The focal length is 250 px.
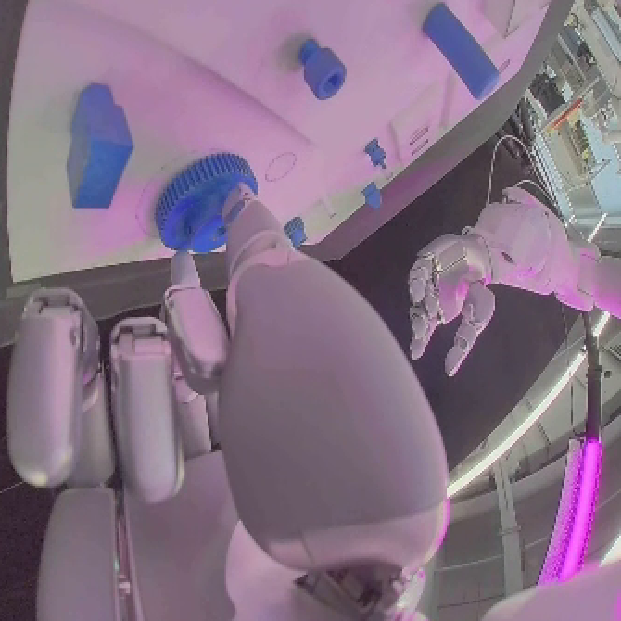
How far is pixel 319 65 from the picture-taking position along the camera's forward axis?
0.068m

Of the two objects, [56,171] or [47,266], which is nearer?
[56,171]

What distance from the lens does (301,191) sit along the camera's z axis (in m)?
0.207

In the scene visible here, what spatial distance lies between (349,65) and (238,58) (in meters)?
0.055

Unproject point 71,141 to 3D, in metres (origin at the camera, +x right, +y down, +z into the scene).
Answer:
(-0.071, -0.043, 0.046)

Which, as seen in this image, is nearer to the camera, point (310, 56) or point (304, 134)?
point (310, 56)

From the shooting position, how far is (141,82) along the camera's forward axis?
0.053 meters

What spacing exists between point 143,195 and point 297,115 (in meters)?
0.079

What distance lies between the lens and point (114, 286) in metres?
0.146

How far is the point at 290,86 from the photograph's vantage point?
0.269 ft

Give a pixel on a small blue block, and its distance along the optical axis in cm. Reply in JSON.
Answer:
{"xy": [99, 141], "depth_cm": 3.9}

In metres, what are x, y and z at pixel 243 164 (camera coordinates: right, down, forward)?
(-0.033, -0.062, 0.119)

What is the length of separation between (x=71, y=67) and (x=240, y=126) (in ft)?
0.249

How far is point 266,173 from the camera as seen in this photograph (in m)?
0.149

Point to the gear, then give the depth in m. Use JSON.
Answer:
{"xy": [202, 201], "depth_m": 0.107}

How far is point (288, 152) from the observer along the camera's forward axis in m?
0.144

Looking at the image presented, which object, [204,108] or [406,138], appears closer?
[204,108]

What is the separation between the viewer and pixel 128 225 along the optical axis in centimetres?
10.2

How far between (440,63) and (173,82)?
0.615 feet
